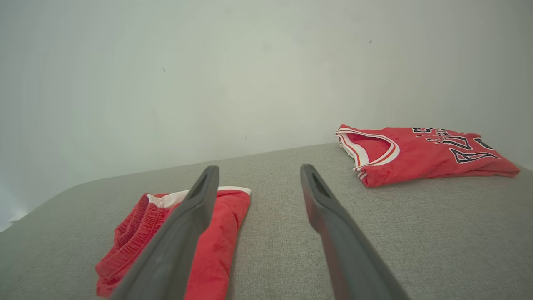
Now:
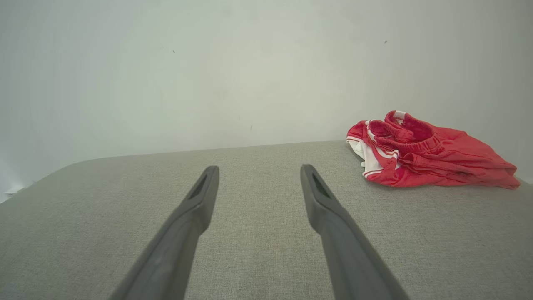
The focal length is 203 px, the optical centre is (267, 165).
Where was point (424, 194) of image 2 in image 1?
[421, 190]
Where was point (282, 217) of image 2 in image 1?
[277, 225]
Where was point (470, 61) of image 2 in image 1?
[458, 52]
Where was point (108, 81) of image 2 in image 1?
[103, 103]
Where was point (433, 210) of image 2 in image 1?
[431, 206]
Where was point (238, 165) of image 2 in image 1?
[232, 175]
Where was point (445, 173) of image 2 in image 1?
[441, 167]
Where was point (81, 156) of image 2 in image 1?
[81, 179]
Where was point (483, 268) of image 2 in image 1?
[487, 262]
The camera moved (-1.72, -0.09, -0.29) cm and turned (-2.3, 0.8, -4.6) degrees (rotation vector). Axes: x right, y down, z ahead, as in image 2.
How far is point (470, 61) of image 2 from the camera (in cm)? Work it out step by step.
Same point in image 1: (458, 52)
Lens distortion: too large to triangulate
Depth: about 50.5 cm
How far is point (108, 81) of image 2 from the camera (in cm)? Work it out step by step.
Same point in image 1: (103, 103)
Lens distortion: small
Corrected for the turn = (103, 103) rotated by (2.3, -0.8, 4.6) degrees = (102, 80)
Shift in x = 102 - 108 = -6 px, too small to triangulate
Depth: about 62.5 cm
